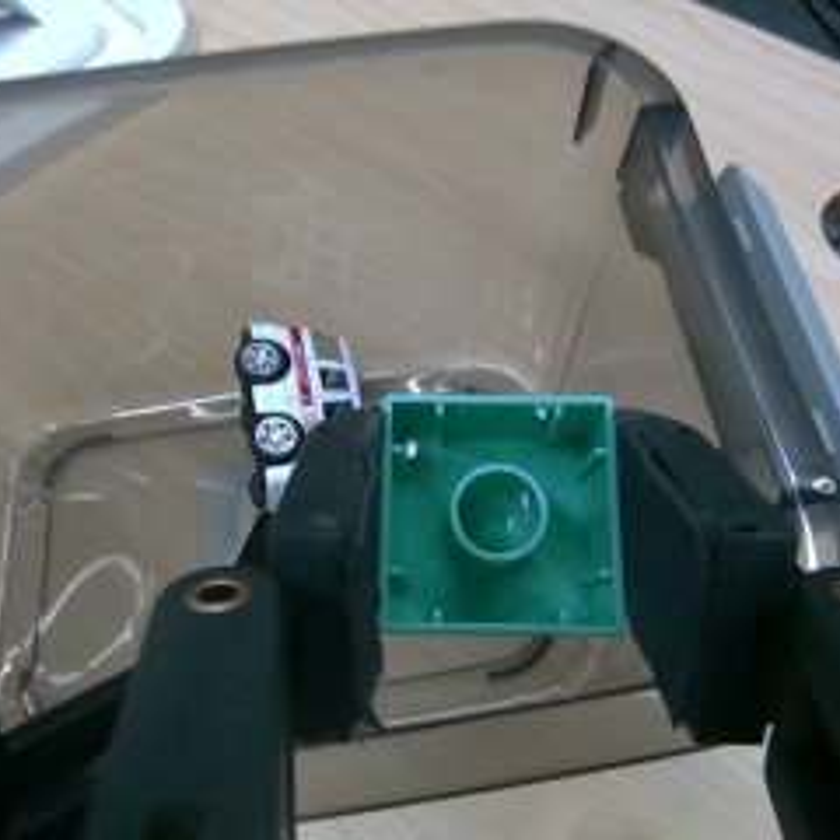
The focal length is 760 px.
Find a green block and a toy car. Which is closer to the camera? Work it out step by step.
Green block: at (512, 481), depth ≈ 9.6 cm
Toy car: at (292, 362), depth ≈ 24.6 cm
Depths: 9.6 < 24.6
Answer: green block
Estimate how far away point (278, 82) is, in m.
0.189
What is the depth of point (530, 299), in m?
0.255
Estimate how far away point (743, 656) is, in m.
0.073
